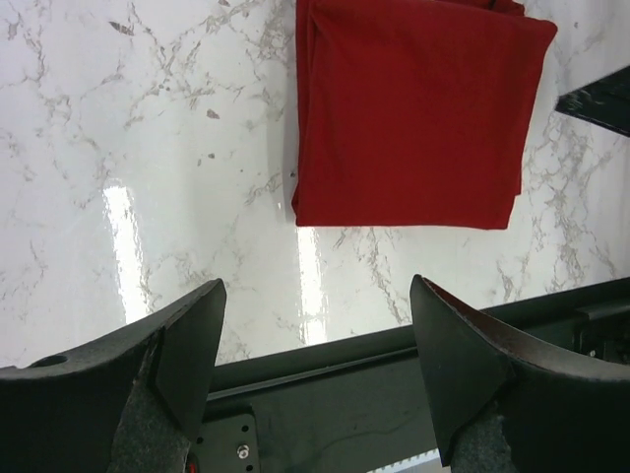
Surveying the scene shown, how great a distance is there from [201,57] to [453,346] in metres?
0.30

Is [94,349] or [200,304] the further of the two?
[200,304]

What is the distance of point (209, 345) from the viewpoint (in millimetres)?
127

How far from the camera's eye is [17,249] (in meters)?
0.28

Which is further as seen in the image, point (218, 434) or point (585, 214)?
point (585, 214)

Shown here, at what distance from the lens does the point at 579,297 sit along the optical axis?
490mm

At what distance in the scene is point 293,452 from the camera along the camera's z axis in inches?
14.72

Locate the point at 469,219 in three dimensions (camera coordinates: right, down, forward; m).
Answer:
(0.153, -0.020, 0.397)

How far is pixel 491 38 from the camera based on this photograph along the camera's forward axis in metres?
0.35

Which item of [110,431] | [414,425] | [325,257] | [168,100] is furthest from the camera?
[414,425]

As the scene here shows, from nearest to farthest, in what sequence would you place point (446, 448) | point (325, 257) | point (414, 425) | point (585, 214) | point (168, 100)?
point (446, 448) < point (168, 100) < point (325, 257) < point (414, 425) < point (585, 214)

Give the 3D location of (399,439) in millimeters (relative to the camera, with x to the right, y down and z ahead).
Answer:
(85, 217, 414)

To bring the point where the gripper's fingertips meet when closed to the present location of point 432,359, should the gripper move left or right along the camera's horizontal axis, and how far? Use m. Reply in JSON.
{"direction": "right", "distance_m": 0.037}

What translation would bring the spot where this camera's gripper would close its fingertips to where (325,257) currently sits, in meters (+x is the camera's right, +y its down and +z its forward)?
(0.006, 0.000, 0.217)

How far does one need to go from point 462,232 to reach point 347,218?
0.467ft

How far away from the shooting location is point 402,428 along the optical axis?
0.41 m

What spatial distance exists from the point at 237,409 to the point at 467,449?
30.3 cm

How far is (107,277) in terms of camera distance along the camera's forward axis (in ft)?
1.01

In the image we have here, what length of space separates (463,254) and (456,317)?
33.9 cm

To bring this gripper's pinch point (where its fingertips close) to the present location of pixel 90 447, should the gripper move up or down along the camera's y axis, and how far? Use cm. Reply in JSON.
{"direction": "down", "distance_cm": 1.7}

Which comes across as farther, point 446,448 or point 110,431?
point 446,448

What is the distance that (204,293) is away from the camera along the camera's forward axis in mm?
124

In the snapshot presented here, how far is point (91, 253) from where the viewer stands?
0.30 meters

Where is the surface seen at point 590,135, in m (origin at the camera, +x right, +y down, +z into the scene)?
(0.326, -0.124, 0.460)

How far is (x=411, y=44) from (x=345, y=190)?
13.8cm

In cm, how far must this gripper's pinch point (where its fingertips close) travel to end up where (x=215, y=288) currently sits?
3.8

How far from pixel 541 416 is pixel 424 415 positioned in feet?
1.33
